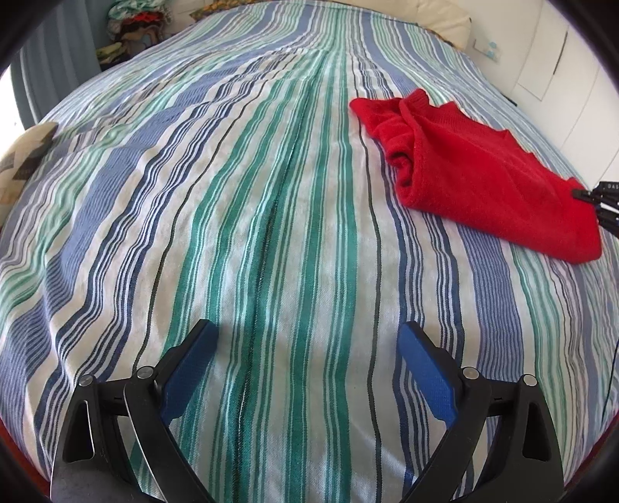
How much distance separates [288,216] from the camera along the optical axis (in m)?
0.137

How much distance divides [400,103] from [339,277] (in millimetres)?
229

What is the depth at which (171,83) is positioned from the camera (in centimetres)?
27.6

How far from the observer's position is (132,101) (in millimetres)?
250

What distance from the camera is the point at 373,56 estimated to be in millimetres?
539

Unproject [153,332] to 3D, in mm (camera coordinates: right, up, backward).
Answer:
(-77, -39, -98)

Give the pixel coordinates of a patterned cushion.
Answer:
[27, 154]

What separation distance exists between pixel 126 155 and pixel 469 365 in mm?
315

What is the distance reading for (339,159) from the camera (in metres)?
0.175

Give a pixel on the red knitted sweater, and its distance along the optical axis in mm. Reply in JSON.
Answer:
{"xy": [476, 178], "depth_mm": 172}

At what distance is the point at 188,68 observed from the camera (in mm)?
318

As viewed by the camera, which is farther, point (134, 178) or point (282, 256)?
point (134, 178)

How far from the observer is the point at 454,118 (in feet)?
0.815

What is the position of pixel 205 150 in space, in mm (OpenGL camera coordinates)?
(-81, 85, -167)

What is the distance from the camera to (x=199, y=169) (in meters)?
0.154

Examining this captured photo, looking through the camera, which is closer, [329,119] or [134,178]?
[134,178]

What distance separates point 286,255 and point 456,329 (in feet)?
0.350

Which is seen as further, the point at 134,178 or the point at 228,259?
the point at 134,178

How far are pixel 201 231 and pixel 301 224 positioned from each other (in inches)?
2.28
